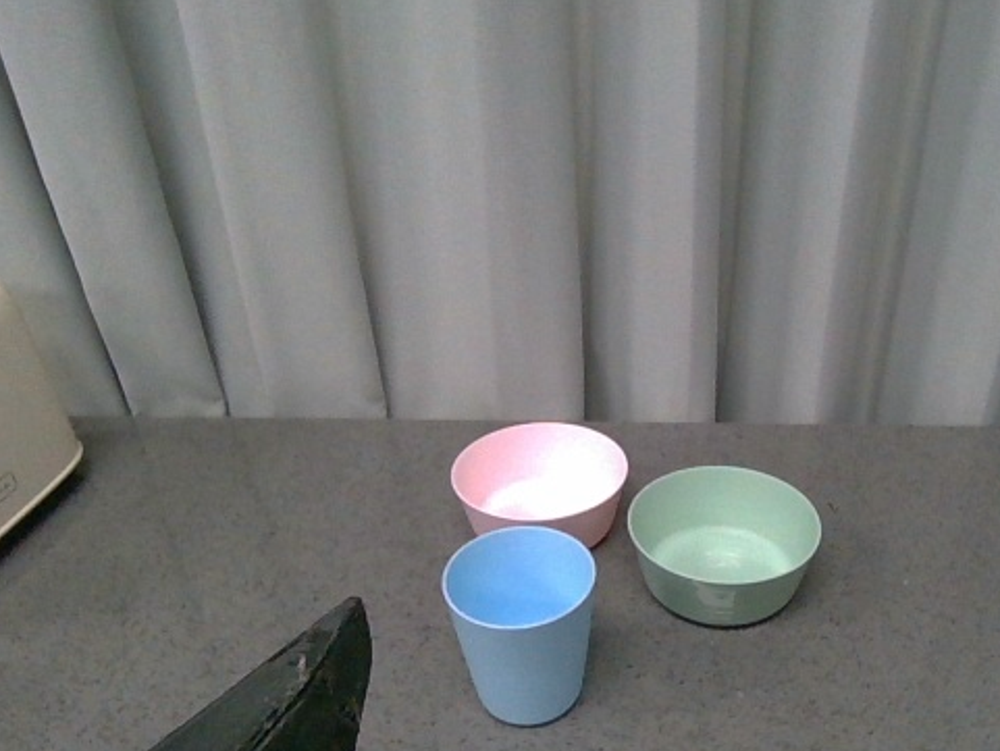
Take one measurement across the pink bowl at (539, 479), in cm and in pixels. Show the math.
Physical size ~ 11.6 cm
Edge pixels: (452, 469), (619, 491)
Size in pixels = sqrt((619 - 452)**2 + (491 - 469)**2) = 168 px
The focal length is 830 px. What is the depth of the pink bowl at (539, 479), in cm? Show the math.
Depth = focal length * physical size / size in pixels = 830 * 11.6 / 168 = 57.3 cm
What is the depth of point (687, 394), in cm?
70.4
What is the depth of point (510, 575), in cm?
45.1
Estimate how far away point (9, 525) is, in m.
0.561
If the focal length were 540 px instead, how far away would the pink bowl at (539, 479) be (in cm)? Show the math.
Depth = focal length * physical size / size in pixels = 540 * 11.6 / 168 = 37.3 cm
